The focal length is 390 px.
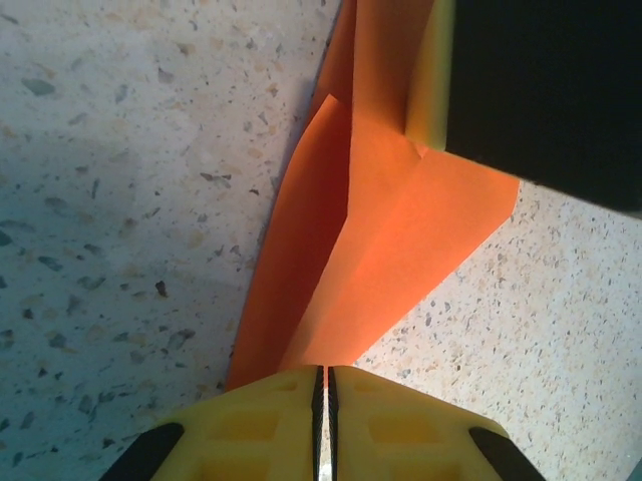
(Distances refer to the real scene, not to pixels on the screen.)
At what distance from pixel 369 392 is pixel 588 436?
0.215 meters

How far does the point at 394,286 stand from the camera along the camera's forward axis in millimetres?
118

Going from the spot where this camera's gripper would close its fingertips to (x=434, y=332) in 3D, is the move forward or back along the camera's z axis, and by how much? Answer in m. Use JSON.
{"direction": "forward", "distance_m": 0.039}

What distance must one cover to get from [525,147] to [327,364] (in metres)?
0.073

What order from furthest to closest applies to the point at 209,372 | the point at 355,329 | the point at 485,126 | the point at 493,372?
the point at 493,372
the point at 355,329
the point at 209,372
the point at 485,126

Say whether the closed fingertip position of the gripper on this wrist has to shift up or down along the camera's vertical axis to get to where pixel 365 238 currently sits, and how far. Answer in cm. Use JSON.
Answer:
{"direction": "up", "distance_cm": 3.4}

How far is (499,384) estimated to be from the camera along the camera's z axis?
0.518 ft

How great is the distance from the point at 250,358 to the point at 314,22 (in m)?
0.083

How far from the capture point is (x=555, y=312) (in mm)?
178

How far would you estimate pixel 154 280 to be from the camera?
80mm

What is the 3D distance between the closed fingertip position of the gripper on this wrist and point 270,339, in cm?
1.7

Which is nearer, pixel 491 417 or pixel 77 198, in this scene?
pixel 77 198

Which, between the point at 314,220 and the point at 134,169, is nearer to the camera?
the point at 134,169

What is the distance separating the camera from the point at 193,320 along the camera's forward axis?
0.282 ft

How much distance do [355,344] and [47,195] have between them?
0.270ft

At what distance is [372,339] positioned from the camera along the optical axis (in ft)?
0.380

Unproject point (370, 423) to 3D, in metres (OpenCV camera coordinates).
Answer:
(0.008, 0.031, 0.065)

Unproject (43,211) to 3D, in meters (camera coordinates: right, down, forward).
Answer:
(-0.049, -0.005, 0.069)

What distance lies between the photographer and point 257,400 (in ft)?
0.233

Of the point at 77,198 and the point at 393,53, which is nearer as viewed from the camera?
the point at 77,198

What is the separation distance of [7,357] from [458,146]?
9.0 centimetres

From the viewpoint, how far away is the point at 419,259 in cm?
12.3

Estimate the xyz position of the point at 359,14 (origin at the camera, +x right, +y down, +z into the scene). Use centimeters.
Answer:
(1.0, -5.6, 9.7)

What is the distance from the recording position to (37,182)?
6.8 centimetres

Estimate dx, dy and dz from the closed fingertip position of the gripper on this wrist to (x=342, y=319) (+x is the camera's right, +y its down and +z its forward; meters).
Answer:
(0.005, -0.012, 0.015)

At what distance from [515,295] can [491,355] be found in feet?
0.086

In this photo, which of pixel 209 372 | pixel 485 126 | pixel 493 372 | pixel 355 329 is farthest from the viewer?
pixel 493 372
